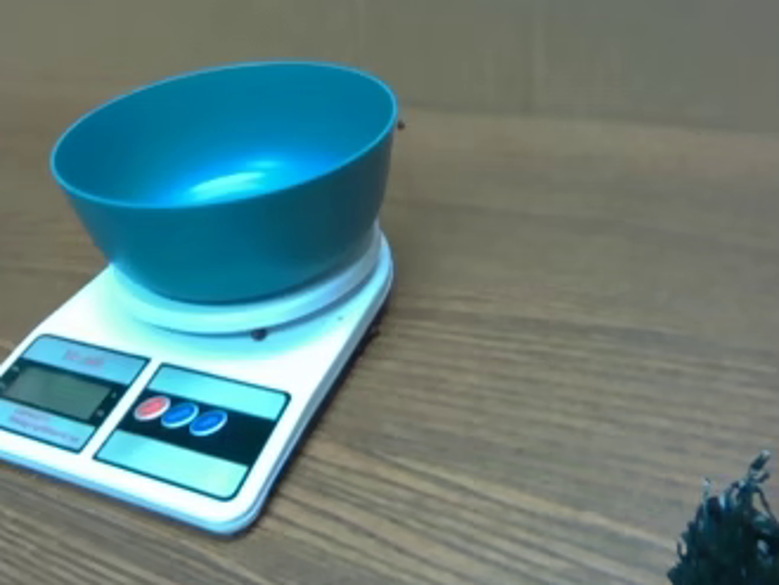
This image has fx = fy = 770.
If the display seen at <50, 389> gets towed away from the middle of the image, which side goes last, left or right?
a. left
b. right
b
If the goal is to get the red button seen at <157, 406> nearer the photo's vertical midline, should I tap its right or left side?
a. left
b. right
a
